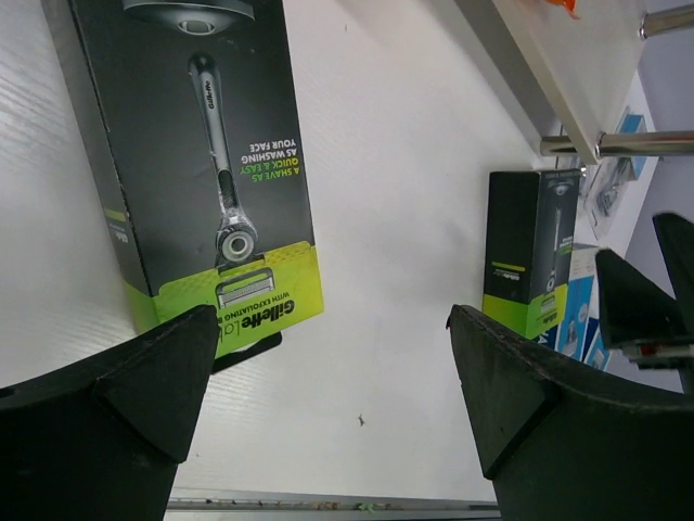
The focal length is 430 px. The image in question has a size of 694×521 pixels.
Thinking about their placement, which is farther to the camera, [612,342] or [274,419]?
[612,342]

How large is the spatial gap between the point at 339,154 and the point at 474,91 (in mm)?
178

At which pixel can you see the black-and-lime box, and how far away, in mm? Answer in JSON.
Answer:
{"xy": [206, 163], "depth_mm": 198}

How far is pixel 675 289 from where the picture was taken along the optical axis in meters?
0.26

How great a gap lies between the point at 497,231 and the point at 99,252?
37.2 centimetres

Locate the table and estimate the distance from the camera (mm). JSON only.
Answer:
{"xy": [412, 217], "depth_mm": 382}

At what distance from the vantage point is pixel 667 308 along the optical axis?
34.0 centimetres

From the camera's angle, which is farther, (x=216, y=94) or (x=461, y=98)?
(x=461, y=98)

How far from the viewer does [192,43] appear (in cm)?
18.5

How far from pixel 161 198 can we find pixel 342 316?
19.1 centimetres

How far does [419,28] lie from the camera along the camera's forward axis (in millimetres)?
346

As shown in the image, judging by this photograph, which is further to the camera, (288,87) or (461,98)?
(461,98)

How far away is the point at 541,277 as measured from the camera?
44.9 centimetres

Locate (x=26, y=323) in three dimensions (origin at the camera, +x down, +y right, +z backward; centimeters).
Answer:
(2.9, -16.2, -21.0)

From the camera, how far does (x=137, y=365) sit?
0.10 m

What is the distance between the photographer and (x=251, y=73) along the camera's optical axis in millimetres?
205

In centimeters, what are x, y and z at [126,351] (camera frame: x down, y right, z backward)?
(2.0, -5.3, -10.0)

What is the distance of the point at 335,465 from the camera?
37.5cm

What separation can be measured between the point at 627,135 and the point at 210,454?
1.619 feet
